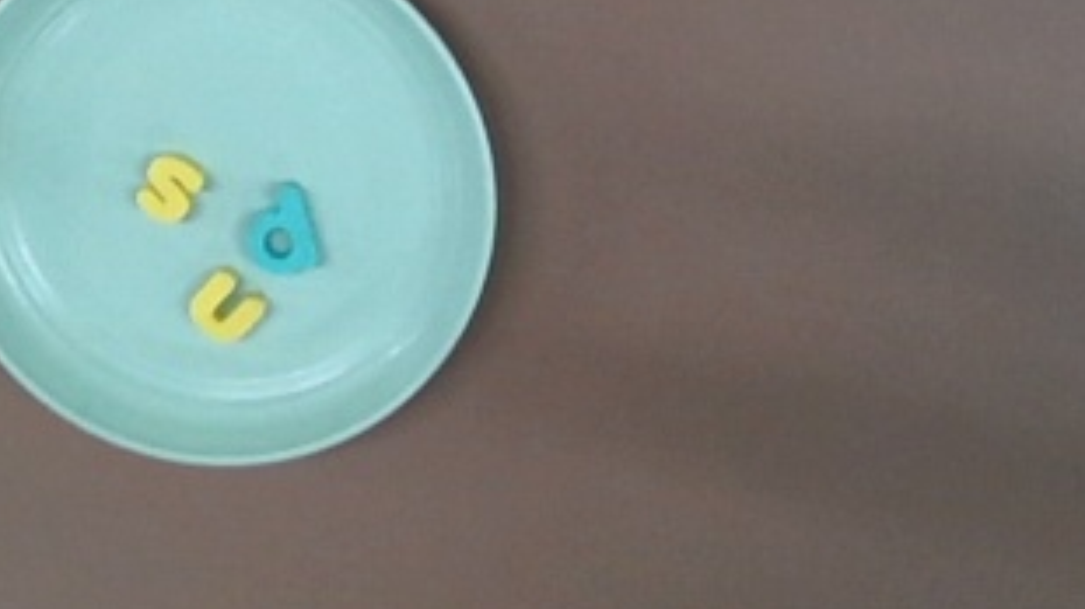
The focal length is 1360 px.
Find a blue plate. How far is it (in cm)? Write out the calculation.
Position in the image: (225, 47)
Endpoints: (22, 383), (403, 2)
Apparent span = √((403 − 22)² + (383 − 2)²) = 539 px
Physical span ≈ 19.9 cm
Distance = focal length × physical span ÷ apparent span = 1360 × 19.9 ÷ 539 = 50.2 cm
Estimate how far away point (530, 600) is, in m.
0.529
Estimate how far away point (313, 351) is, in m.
0.503
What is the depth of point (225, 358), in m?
0.507
